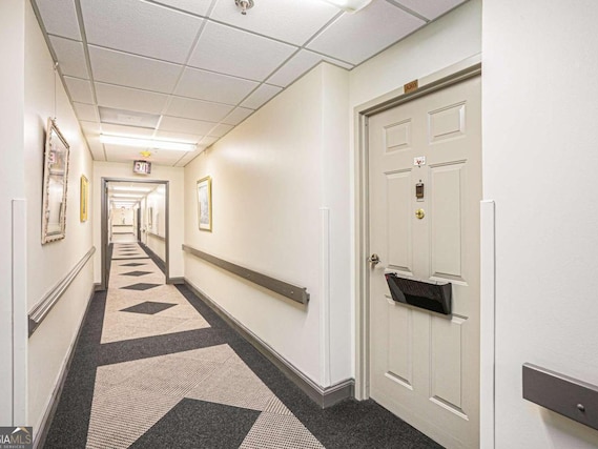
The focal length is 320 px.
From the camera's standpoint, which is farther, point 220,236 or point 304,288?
point 220,236

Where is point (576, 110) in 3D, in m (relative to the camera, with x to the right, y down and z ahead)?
(1.03, -0.42, 1.18)

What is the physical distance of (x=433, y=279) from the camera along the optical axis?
2.05 metres

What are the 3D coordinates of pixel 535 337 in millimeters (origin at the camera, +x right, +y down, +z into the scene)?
(955, 455, 1281)

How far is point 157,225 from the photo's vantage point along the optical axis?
11793mm

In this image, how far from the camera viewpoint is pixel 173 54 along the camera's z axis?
231cm

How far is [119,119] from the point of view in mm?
3834

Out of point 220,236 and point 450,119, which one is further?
point 220,236

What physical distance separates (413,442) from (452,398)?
15.6 inches

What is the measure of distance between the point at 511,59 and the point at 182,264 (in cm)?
682

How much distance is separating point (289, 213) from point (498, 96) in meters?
1.85

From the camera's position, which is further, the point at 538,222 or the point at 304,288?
the point at 304,288

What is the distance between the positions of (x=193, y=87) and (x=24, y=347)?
230 centimetres

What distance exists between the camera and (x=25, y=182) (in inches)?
66.8

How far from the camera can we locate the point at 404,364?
225 centimetres

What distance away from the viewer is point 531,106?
4.25 ft

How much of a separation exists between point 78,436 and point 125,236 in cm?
2354

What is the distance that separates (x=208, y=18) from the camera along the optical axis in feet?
6.27

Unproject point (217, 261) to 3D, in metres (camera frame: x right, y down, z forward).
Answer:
(-1.19, 0.54, 4.64)

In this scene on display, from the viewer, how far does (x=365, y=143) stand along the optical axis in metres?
2.49

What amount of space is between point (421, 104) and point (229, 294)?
3.39 m

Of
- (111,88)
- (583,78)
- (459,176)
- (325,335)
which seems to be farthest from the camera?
(111,88)

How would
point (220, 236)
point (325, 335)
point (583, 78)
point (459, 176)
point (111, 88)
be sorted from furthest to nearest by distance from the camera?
point (220, 236)
point (111, 88)
point (325, 335)
point (459, 176)
point (583, 78)
